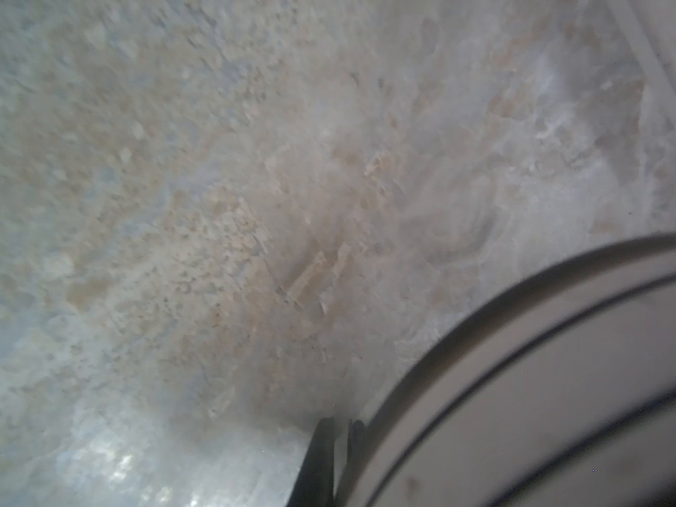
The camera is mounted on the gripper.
- Depth ordering question: the spot at pixel (342,39) in front of the spot at pixel (627,174) relative to the camera? Write 1 for yes and 0 for no.
- 1
- What's the camera's distance to the spot at pixel (73,140) (mm)?
- 77 millimeters
- How far does the spot at pixel (73,140) sit from the spot at pixel (103,274) (mm)?
- 34 millimeters
- Camera-to-spot at pixel (247,58) range (mm)?
- 86 millimeters
- How far is the spot at pixel (103,274) from me, looking through this camera (mm)?
- 80 millimeters
- What's the distance to the spot at pixel (152,86) from the camera position (mm)?
- 80 millimeters
- What's the camera depth reading for the spot at pixel (120,72) (mm)?
- 78 millimeters
